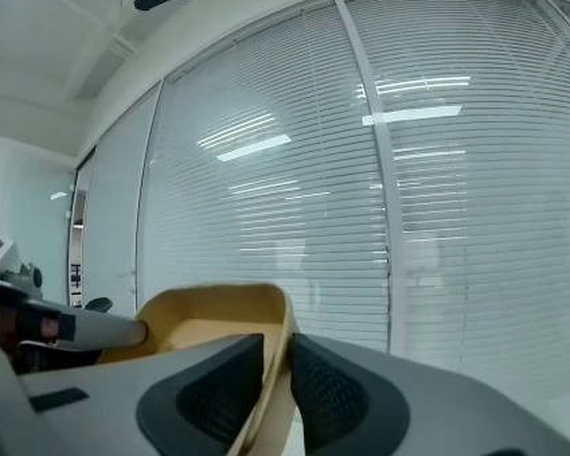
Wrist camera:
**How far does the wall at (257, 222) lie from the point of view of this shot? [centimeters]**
61.1 cm

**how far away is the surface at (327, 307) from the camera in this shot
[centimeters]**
49.4 cm

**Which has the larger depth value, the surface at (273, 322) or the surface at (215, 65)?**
the surface at (215, 65)

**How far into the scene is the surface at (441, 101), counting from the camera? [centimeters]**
42.2 cm

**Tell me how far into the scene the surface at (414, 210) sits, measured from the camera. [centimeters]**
43.2 cm

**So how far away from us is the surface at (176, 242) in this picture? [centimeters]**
74.9 cm

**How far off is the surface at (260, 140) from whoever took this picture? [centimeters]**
64.8 cm

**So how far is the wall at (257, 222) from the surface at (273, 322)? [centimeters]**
48.4 cm

